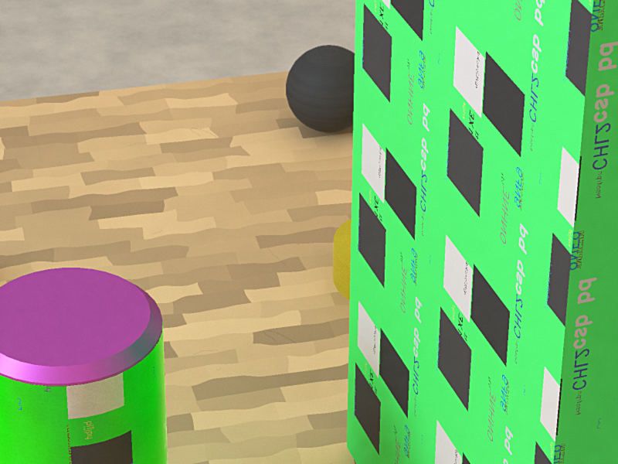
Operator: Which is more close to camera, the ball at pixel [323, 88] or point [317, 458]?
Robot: point [317, 458]
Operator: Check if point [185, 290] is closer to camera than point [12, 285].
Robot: no
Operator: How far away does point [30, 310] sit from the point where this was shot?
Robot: ~0.741 meters
